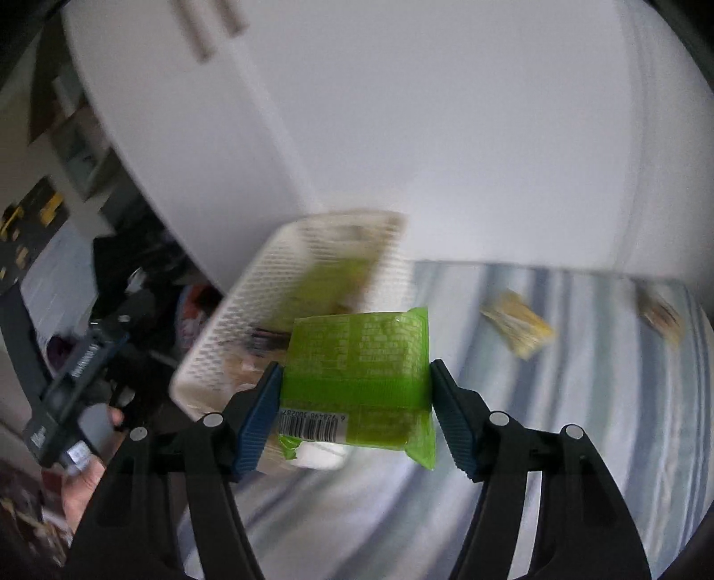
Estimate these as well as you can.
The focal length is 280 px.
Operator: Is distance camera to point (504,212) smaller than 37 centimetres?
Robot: Yep
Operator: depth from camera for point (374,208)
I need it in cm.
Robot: ~33.6 centimetres
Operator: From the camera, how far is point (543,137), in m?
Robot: ~0.184 metres
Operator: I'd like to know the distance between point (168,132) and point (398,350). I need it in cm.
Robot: ~49.4 centimetres
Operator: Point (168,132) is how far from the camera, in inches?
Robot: ~12.7 inches
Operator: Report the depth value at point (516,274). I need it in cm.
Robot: ~30.5 centimetres
